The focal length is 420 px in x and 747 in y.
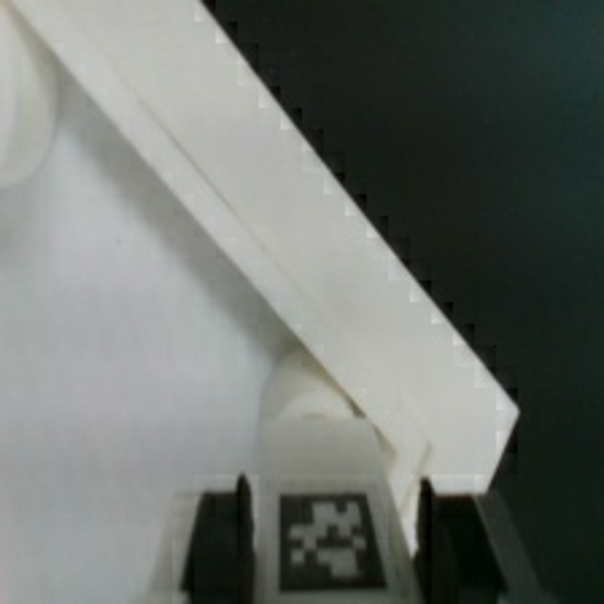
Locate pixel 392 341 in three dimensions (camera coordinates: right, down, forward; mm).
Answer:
(25, 7, 126)

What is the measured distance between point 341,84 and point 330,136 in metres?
0.010

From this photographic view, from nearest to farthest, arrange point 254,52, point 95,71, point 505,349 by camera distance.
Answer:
point 95,71, point 254,52, point 505,349

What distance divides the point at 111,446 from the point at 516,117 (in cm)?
15.6

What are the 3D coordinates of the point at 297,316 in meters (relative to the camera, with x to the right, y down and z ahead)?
(-0.002, 0.003, 0.123)

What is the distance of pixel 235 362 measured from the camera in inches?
5.96

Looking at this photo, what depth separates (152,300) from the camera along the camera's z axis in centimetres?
14.6

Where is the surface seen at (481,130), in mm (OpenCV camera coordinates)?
(61, -33, 149)

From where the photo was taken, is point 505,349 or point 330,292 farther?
point 505,349

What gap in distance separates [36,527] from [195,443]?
0.059 m

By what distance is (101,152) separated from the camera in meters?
0.139

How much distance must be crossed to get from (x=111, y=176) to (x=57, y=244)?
22 mm

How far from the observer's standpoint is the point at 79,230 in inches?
5.56

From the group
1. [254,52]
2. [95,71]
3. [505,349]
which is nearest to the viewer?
[95,71]

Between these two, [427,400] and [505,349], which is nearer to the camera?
[427,400]

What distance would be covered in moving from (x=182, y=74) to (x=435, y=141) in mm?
85

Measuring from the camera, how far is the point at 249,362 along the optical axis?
0.152 m

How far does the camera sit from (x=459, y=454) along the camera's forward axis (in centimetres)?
13.2

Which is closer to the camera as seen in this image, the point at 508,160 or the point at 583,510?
the point at 508,160

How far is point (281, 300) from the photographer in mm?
122

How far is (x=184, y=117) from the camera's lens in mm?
113

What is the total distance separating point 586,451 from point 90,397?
0.616 ft

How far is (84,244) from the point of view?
0.142m
